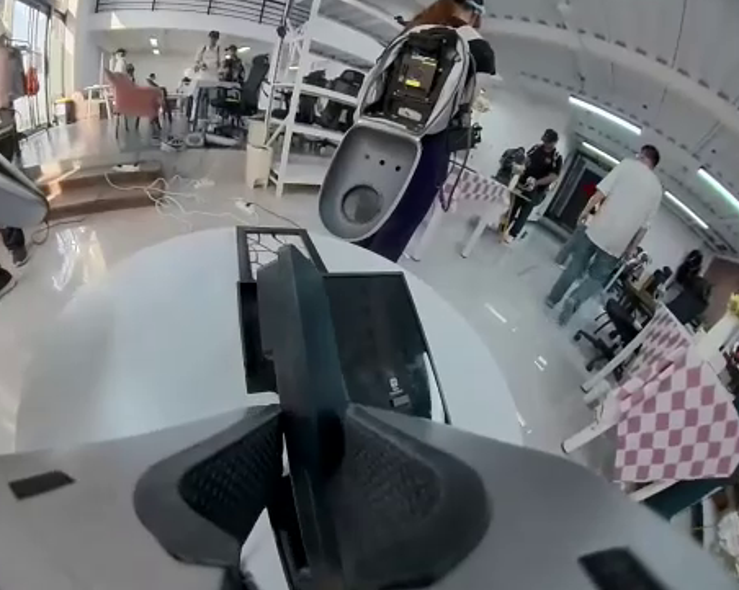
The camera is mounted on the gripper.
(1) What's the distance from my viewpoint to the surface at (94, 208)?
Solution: 102.4 cm
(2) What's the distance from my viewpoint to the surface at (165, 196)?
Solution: 145.6 cm
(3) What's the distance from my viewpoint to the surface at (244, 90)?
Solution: 226.9 cm
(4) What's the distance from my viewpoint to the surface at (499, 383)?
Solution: 27.9 cm
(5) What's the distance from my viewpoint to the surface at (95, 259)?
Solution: 84.1 cm
